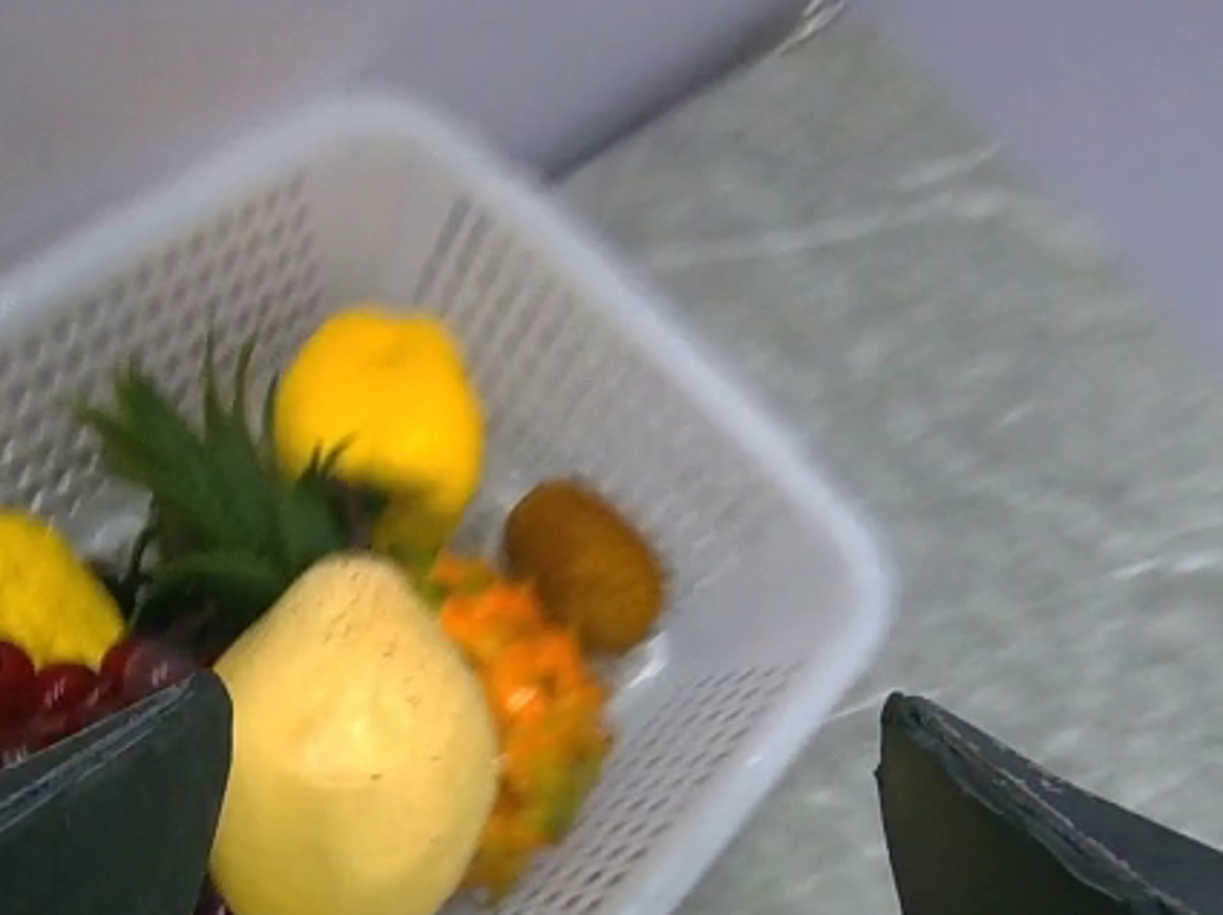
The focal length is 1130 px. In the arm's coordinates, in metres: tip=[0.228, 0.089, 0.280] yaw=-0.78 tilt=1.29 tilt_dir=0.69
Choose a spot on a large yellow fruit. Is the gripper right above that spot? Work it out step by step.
Large yellow fruit: pixel (361, 763)
Going straight down, the gripper lands at: (409, 848)
Offset right in the image: about -0.013 m
Offset up in the image: about 0.016 m
Image right, in the arm's axes = (cos(yaw), sin(yaw)) = (cos(-0.78), sin(-0.78)) = (0.711, -0.703)
Image up, in the arm's axes = (-sin(yaw), cos(yaw)) = (0.703, 0.711)
Move = offset right * image right + offset up * image up = -0.013 * (0.711, -0.703) + 0.016 * (0.703, 0.711) = (0.002, 0.021) m
Target = tip + move = (0.228, 0.089) + (0.002, 0.021) = (0.230, 0.110) m
Distance to move = sqrt(0.002^2 + 0.021^2) = 0.021 m
Lined up (within 0.02 m)? 0.021 >= 0.02, so no
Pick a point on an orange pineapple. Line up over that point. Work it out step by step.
Orange pineapple: pixel (516, 677)
Going straight down, the gripper lands at: (409, 848)
Offset right in the image: about 0.036 m
Offset up in the image: about 0.060 m
Image right, in the arm's axes = (cos(yaw), sin(yaw)) = (cos(-0.78), sin(-0.78)) = (0.711, -0.703)
Image up, in the arm's axes = (-sin(yaw), cos(yaw)) = (0.703, 0.711)
Move = offset right * image right + offset up * image up = 0.036 * (0.711, -0.703) + 0.060 * (0.703, 0.711) = (0.068, 0.017) m
Target = tip + move = (0.228, 0.089) + (0.068, 0.017) = (0.296, 0.106) m
Distance to move = sqrt(0.068^2 + 0.017^2) = 0.070 m
Lined up already (within 0.02 m)? 0.070 >= 0.02, so no
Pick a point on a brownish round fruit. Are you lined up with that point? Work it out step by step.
Brownish round fruit: pixel (591, 559)
Going straight down, the gripper lands at: (409, 848)
Offset right in the image: about 0.071 m
Offset up in the image: about 0.120 m
Image right, in the arm's axes = (cos(yaw), sin(yaw)) = (cos(-0.78), sin(-0.78)) = (0.711, -0.703)
Image up, in the arm's axes = (-sin(yaw), cos(yaw)) = (0.703, 0.711)
Move = offset right * image right + offset up * image up = 0.071 * (0.711, -0.703) + 0.120 * (0.703, 0.711) = (0.135, 0.035) m
Target = tip + move = (0.228, 0.089) + (0.135, 0.035) = (0.363, 0.124) m
Distance to move = sqrt(0.135^2 + 0.035^2) = 0.139 m
Lined up (within 0.02 m)? 0.139 >= 0.02, so no
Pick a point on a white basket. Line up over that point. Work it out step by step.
White basket: pixel (830, 574)
Going straight down, the gripper lands at: (409, 848)
Offset right in the image: about 0.145 m
Offset up in the image: about 0.110 m
Image right, in the arm's axes = (cos(yaw), sin(yaw)) = (cos(-0.78), sin(-0.78)) = (0.711, -0.703)
Image up, in the arm's axes = (-sin(yaw), cos(yaw)) = (0.703, 0.711)
Move = offset right * image right + offset up * image up = 0.145 * (0.711, -0.703) + 0.110 * (0.703, 0.711) = (0.180, -0.024) m
Target = tip + move = (0.228, 0.089) + (0.180, -0.024) = (0.408, 0.065) m
Distance to move = sqrt(0.180^2 + (-0.024)^2) = 0.182 m
Lined up already (within 0.02 m)? 0.182 >= 0.02, so no
